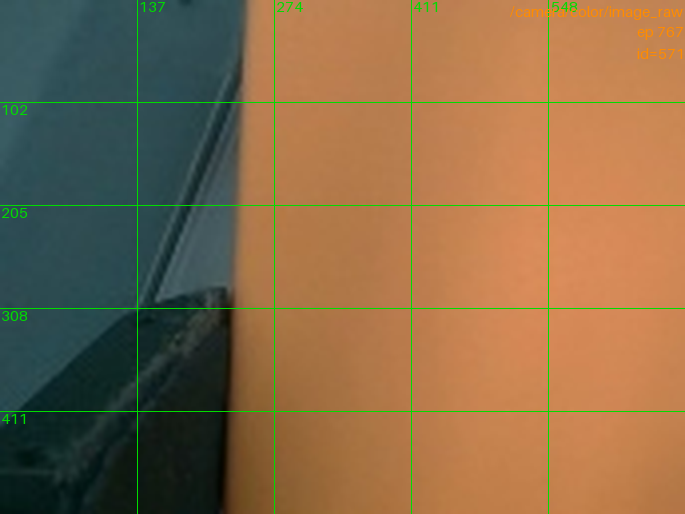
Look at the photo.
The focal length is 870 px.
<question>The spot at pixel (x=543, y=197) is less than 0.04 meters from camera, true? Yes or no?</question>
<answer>No</answer>
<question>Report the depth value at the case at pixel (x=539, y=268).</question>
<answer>Estimated at 0.086 meters.</answer>
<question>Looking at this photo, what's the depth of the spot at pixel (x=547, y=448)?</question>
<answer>Around 0.079 meters.</answer>
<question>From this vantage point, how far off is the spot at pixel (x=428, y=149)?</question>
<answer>0.093 meters.</answer>
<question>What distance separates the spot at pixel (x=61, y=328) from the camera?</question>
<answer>0.185 meters, roughly.</answer>
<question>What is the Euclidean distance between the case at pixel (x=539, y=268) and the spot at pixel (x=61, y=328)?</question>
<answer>Looks like 0.125 meters.</answer>
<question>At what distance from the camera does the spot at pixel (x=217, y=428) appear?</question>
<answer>0.087 meters from the camera.</answer>
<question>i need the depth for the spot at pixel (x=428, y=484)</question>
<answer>The depth is 0.079 meters.</answer>
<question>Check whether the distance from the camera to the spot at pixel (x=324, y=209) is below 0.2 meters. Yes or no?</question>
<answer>Yes</answer>
